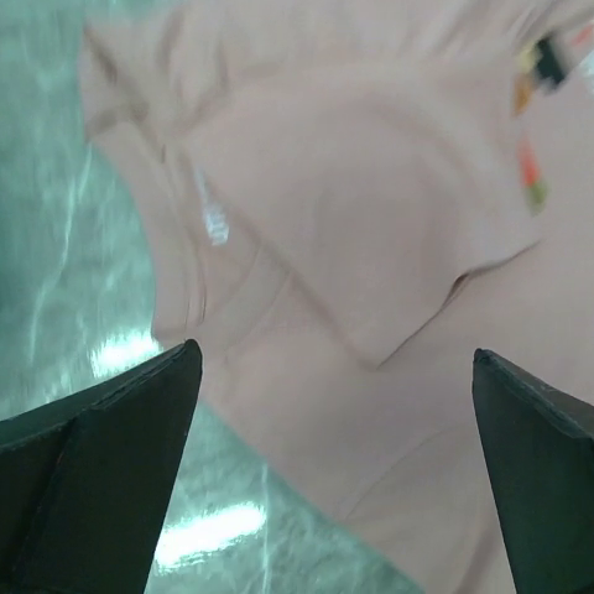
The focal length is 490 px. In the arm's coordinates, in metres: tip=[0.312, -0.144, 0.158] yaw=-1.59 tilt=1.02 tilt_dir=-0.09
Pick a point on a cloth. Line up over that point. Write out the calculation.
Cloth: at (313, 154)
Spot straight below the gripper: (318, 360)
Offset right in the picture ≈ -0.006 m
Offset up in the picture ≈ 0.127 m
Picture right, in the arm's axes = (cos(yaw), sin(yaw)) = (cos(-1.59), sin(-1.59)) = (-0.019, -1.000)
Picture up, in the arm's axes = (-sin(yaw), cos(yaw)) = (1.000, -0.019)
Move = offset right × picture right + offset up × picture up = -0.006 × (-0.019, -1.000) + 0.127 × (1.000, -0.019) = (0.127, 0.004) m
Target = tip + move = (0.312, -0.144) + (0.127, 0.004) = (0.439, -0.140) m
Distance to move = √(0.127² + 0.004²) = 0.127 m
Lined up to begin with (within 0.02 m)? 0.127 ≥ 0.02, so no
